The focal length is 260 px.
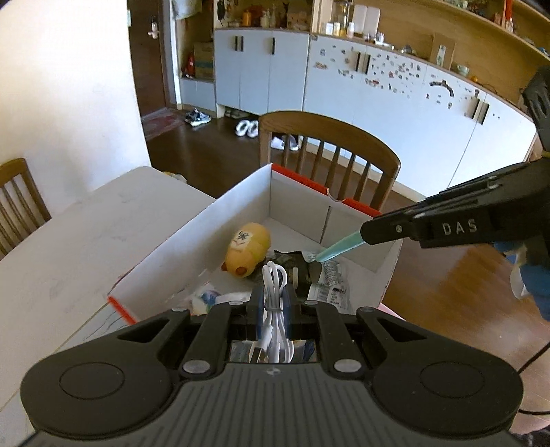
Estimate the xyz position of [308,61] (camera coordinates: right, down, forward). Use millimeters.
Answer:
(251, -1165, 1511)

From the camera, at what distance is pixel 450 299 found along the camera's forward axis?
115.2 centimetres

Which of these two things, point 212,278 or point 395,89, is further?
point 395,89

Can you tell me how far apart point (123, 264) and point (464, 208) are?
415 millimetres

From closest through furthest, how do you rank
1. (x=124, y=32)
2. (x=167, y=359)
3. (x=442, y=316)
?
1. (x=167, y=359)
2. (x=124, y=32)
3. (x=442, y=316)

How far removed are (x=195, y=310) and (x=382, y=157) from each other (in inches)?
22.73

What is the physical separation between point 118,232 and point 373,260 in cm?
42.0

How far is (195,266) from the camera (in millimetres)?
305

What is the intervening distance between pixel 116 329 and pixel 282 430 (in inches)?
13.14

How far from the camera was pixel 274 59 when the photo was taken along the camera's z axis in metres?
1.648

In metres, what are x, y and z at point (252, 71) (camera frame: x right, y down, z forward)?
(-0.166, -1.291, 1.830)

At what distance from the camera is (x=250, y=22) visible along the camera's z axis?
170.3 cm

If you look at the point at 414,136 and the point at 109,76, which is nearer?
the point at 109,76

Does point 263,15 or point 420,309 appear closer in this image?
point 420,309

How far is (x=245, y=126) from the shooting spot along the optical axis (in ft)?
7.111

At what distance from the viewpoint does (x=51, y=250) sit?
350 mm

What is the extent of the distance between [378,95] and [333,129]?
1.043 m

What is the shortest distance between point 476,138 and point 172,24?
111.68 inches

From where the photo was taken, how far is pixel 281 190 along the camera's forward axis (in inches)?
14.44

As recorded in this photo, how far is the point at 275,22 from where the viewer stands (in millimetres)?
1648

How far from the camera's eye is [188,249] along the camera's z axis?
0.932 ft

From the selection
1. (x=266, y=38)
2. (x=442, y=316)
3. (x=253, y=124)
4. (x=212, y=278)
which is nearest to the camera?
(x=212, y=278)

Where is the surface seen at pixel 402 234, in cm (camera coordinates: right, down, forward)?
(8.6, 0.4, 15.5)
